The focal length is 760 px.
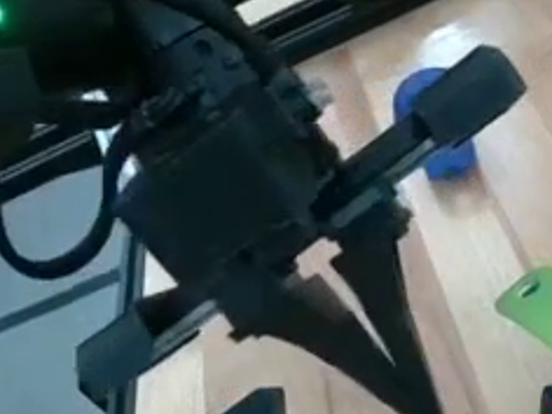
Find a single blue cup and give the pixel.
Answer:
(454, 162)

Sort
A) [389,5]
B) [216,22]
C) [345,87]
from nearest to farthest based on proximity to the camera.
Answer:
[216,22]
[345,87]
[389,5]

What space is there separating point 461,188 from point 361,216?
20.5 centimetres

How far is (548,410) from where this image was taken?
9.8cm

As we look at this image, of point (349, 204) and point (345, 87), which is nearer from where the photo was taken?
point (349, 204)

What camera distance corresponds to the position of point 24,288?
244.0 cm

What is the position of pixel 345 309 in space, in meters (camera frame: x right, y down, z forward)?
(0.026, 0.038, 0.276)

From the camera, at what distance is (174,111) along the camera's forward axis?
243 mm

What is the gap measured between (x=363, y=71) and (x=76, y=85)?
0.39 m

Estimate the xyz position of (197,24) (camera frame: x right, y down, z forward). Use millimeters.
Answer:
(-25, -58, 255)

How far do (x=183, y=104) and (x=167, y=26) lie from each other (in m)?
0.03

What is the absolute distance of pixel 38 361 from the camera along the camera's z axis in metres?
2.10

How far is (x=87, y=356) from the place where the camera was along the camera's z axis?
27.1 cm

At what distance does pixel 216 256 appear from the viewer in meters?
0.22

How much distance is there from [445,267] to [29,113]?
0.25m

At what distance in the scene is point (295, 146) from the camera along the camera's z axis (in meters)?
0.21

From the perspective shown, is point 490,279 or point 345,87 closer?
point 490,279

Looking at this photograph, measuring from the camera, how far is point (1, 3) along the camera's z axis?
0.21 meters
